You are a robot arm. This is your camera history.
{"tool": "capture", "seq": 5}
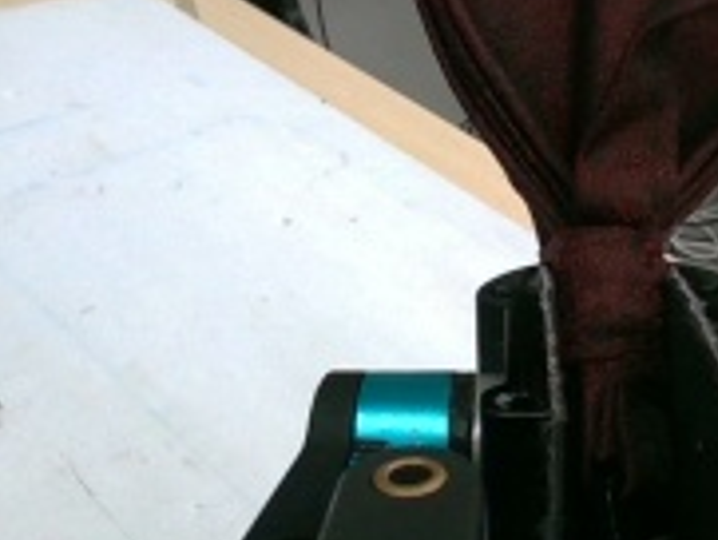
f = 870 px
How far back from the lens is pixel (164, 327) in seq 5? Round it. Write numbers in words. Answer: Fifteen inches.
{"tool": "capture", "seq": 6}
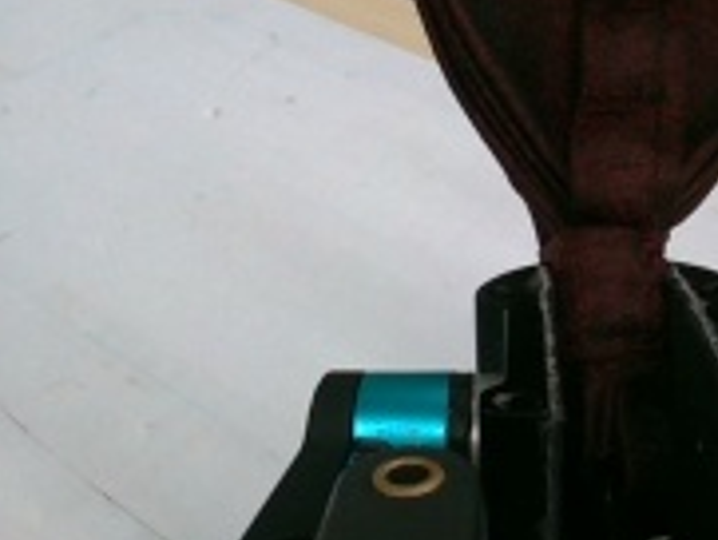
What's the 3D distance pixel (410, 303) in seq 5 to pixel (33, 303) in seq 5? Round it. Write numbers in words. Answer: Six inches.
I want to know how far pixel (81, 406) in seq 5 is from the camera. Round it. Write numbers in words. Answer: Thirteen inches.
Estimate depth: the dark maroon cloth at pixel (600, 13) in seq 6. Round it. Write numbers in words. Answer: Four inches.
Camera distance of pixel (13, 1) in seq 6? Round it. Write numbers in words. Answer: Nineteen inches.
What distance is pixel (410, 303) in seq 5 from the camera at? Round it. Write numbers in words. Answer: Fifteen inches.
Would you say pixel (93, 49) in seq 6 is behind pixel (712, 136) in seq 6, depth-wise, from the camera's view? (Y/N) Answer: Y.
